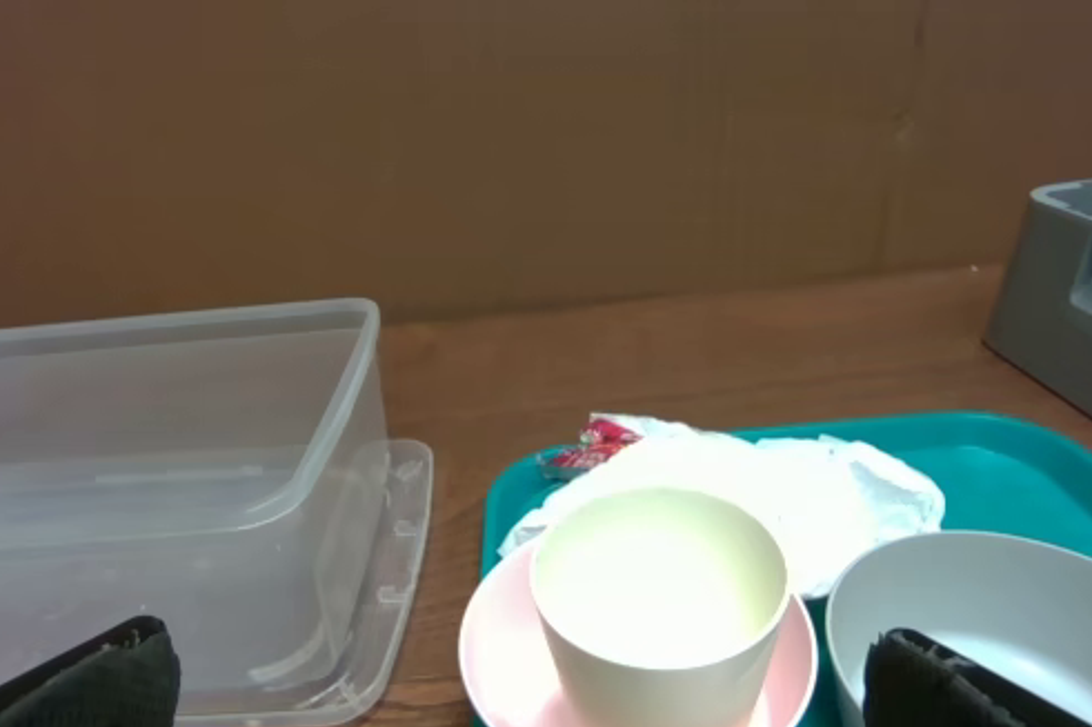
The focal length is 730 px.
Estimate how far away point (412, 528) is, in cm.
37.9
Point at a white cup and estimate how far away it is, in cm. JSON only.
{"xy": [659, 565], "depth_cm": 23.3}
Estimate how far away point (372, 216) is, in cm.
57.6
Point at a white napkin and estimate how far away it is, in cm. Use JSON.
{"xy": [830, 492], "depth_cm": 34.2}
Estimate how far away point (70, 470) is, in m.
0.439
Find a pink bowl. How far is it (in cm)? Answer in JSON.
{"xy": [505, 663], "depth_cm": 24.9}
